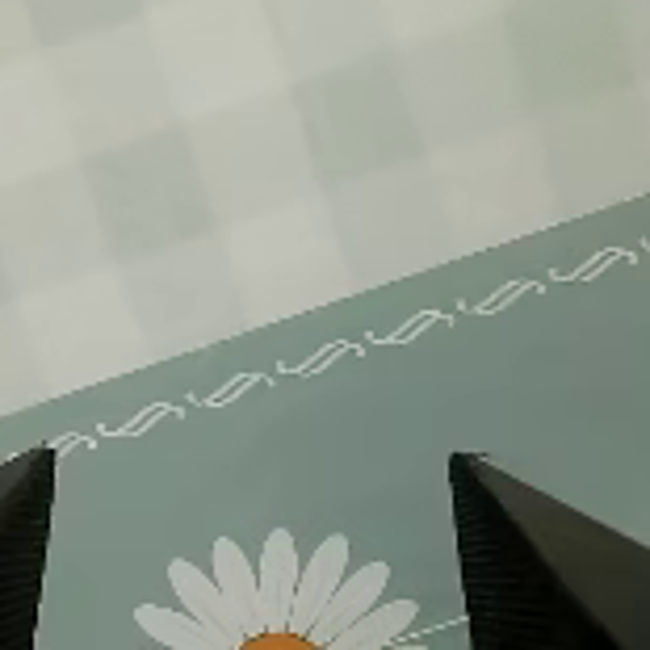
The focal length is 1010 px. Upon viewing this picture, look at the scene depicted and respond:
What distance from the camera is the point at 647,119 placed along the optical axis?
0.363 metres

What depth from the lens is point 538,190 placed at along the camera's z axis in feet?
1.195

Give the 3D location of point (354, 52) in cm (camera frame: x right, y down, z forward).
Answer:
(1.0, -9.5, 35.1)

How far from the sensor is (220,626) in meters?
0.377

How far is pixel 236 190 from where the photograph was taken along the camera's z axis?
1.164 ft

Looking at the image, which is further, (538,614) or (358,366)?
(358,366)

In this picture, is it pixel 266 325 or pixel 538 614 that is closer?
pixel 538 614

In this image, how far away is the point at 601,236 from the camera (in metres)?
0.369

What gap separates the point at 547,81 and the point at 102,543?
231 millimetres

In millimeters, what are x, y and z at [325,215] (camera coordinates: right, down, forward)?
(0, -39, 359)

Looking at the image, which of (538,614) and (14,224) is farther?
(14,224)

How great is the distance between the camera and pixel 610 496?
1.257 ft

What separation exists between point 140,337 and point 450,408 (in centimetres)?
11.6

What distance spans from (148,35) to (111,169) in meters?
0.048

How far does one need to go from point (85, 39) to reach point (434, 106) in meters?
0.123

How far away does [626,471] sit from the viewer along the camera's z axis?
15.05 inches

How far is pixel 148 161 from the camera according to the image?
0.351 meters

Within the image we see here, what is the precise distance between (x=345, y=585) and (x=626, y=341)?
0.138m

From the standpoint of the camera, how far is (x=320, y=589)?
37.9cm

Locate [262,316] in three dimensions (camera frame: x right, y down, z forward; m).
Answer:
(-0.023, -0.003, 0.362)

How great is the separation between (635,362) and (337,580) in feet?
0.448
